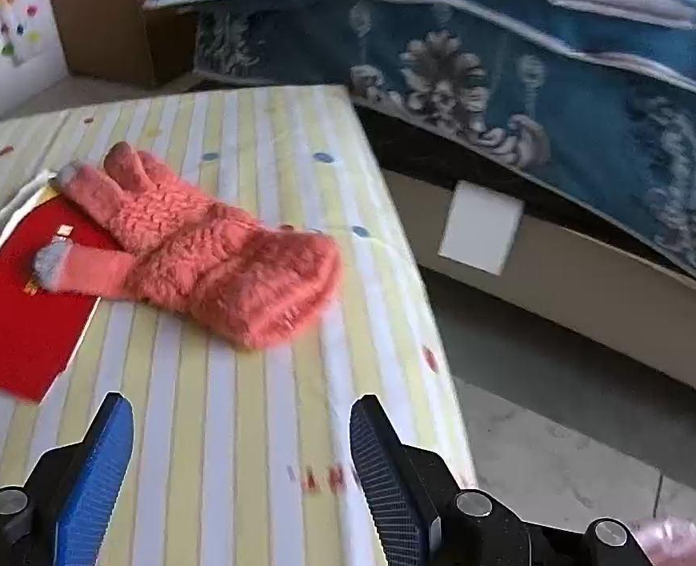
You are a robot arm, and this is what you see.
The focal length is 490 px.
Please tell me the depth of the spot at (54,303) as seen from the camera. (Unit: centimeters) 22.2cm
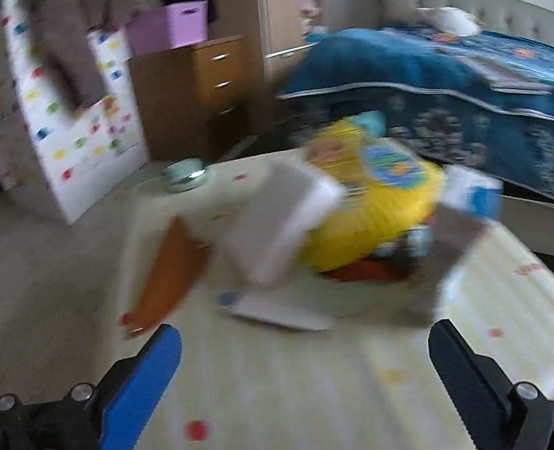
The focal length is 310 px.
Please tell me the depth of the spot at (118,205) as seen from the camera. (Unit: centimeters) 129.1cm
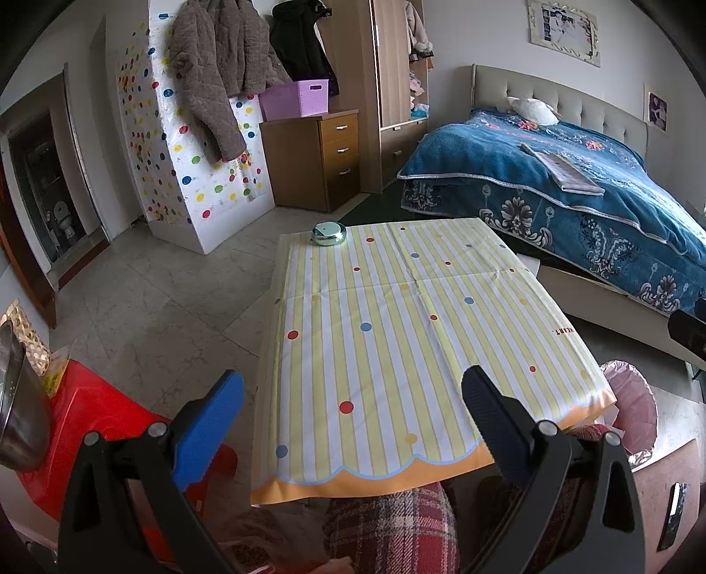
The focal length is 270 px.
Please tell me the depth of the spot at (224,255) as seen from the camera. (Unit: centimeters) 132.9cm
